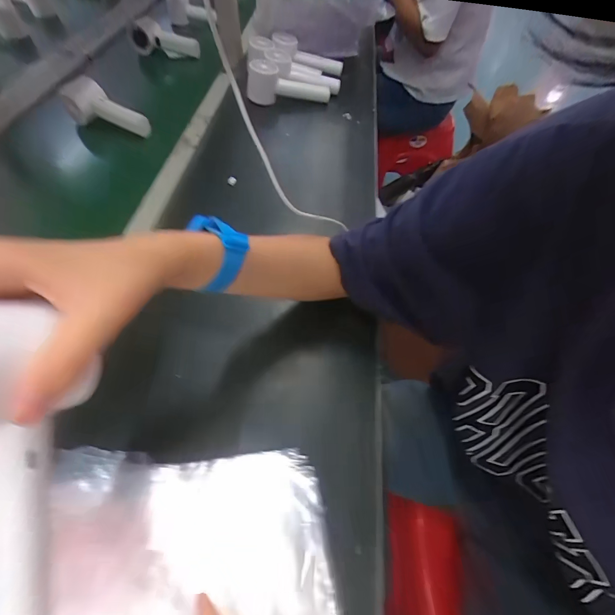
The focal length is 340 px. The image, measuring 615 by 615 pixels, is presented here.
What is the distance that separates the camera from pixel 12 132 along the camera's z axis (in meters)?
0.78

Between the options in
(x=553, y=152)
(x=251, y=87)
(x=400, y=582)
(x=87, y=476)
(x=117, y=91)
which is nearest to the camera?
(x=553, y=152)

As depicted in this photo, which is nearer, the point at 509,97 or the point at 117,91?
the point at 509,97

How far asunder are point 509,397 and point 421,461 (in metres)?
0.23

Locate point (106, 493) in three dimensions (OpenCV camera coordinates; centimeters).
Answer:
(-16.9, 15.6, 28.7)

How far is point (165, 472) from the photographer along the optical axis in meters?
0.30

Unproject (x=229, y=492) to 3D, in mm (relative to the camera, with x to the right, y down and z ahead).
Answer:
(-69, 163, 302)

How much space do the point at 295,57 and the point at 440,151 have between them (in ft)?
2.25

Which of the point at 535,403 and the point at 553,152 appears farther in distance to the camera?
the point at 535,403

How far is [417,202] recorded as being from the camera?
10.78 inches

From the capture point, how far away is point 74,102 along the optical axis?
0.56 metres

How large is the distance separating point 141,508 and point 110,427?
0.20 meters

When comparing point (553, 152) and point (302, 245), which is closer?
point (553, 152)

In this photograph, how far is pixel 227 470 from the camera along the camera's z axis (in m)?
0.31

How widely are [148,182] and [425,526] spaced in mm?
808

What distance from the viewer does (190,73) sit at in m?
0.75

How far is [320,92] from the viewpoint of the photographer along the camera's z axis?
680 millimetres

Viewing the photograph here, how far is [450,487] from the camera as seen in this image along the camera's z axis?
46.2 cm

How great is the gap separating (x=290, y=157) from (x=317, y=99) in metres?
0.14

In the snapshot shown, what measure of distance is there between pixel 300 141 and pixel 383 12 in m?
0.43

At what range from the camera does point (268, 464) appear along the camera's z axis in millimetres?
312

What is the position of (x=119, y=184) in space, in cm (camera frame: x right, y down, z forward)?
(-40.8, -26.8, 74.3)

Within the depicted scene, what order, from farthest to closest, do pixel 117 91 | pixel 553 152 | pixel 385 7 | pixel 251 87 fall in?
pixel 117 91 → pixel 385 7 → pixel 251 87 → pixel 553 152
